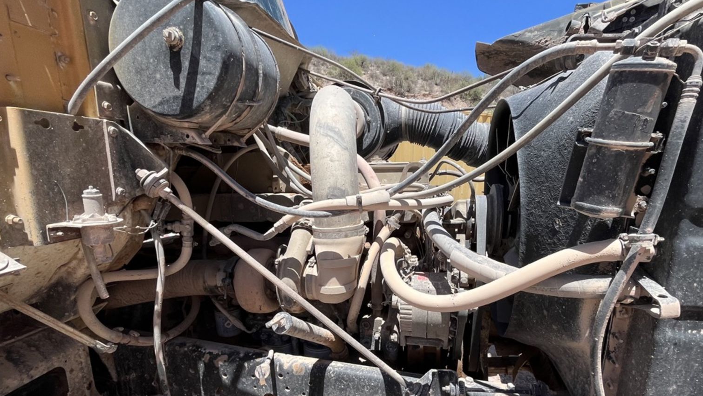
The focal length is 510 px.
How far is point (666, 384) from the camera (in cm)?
107.1
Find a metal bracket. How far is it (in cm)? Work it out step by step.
Location: (656, 298)
Endpoints: (633, 278), (677, 317)
Apparent span = sqrt((677 - 633)**2 + (317 - 278)**2) = 59 px
Physical span ~ 11.6 cm
Depth = focal length * physical span / apparent span = 510 * 11.6 / 59 = 100.3 cm
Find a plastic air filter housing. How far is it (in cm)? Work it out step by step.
Location: (194, 62)
Endpoints: (117, 7), (269, 114)
Apparent span = sqrt((269 - 117)**2 + (114 - 7)**2) = 186 px
Physical span ~ 44.0 cm
Depth = focal length * physical span / apparent span = 510 * 44.0 / 186 = 120.6 cm
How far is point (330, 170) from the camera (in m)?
1.319
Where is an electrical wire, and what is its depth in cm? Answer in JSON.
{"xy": [159, 322], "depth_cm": 137.7}
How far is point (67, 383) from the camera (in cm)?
140.7
